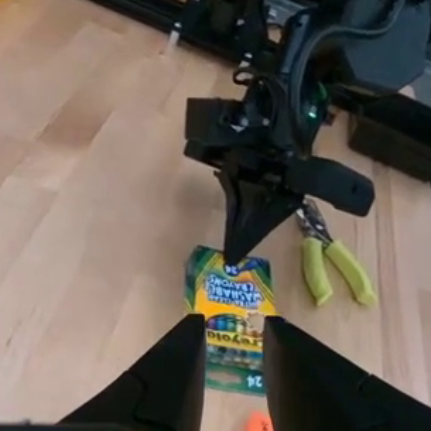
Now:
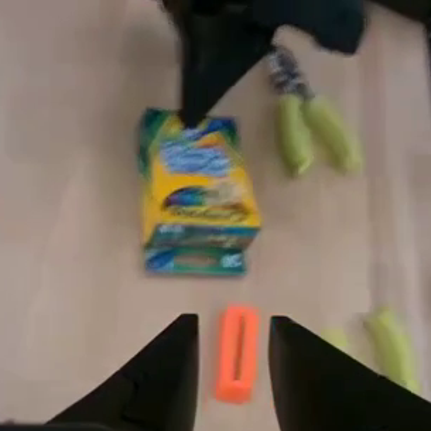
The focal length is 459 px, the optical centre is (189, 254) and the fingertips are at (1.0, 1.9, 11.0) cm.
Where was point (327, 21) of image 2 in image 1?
[343, 192]
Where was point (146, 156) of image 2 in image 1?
[193, 285]
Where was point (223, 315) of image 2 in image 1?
[248, 424]
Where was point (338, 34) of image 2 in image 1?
[352, 200]
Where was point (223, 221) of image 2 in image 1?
[251, 346]
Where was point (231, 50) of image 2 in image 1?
[265, 206]
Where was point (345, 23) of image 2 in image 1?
[357, 193]
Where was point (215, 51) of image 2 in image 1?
[253, 207]
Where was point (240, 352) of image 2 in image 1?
out of view
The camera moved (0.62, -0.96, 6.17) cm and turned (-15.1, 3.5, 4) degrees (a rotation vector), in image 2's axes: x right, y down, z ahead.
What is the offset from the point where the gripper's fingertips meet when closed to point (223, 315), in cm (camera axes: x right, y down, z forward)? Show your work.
Same point in image 1: (248, 424)
Lens distortion: small
Corrected for the turn = (248, 424) rotated by (15.1, -3.5, -4) degrees = (224, 292)
Parallax in y = 292 − 315 = -23 px
Pixels from centre = 292 − 254 = 38 px
Depth = (focal length × move down − pixels from centre × move ahead) ÷ parallax = (459 × (-0.96) − 38 × 6.17) ÷ (-23) = (-440.64 − 234.46) ÷ (-23) = -675.1 ÷ (-23) = 29.4 cm
Right of the camera = (x − centre x) × depth ÷ focal length = (223 − 189) × 29.4 ÷ 459 = 2.2 cm
Down from the camera = (y − centre y) × depth ÷ focal length = (315 − 254) × 29.4 ÷ 459 = 3.9 cm
Offset = (right, down, depth) − fingertips = (2.2, 3.9, 29.4) − (1.0, 1.9, 11.0) = (1.2, 2.0, 18.4) cm
Between the fingers? no
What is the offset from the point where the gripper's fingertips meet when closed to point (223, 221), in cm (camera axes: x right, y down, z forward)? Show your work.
Same point in image 1: (251, 346)
Lens distortion: small
Corrected for the turn = (251, 346) rotated by (15.1, -3.5, -4) degrees = (224, 220)
Parallax in x = 224 − 223 = 1 px, too small to triangulate
Depth by eye ≈ 28.5 cm
Right of the camera = (x − centre x) × depth ÷ focal length = (223 − 189) × 28.5 ÷ 459 = 2.1 cm
Down from the camera = (y − centre y) × depth ÷ focal length = (221 − 254) × 28.5 ÷ 459 = -2.0 cm
Offset = (right, down, depth) − fingertips = (2.1, -2.0, 28.5) − (1.0, 1.9, 11.0) = (1.1, -3.9, 17.5) cm
Between the fingers? no
